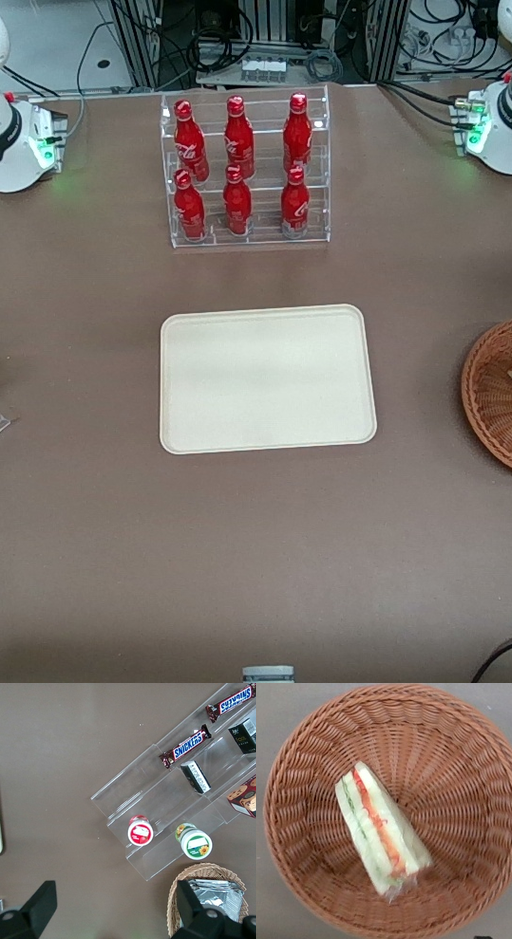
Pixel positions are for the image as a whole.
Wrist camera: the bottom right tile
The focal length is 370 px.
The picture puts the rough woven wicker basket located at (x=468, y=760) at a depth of 43cm.
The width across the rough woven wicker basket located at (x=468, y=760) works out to 29cm.
